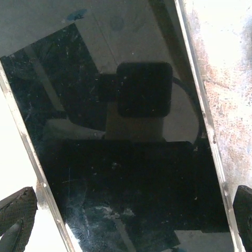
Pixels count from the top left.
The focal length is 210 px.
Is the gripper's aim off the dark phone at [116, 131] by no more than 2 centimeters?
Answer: no
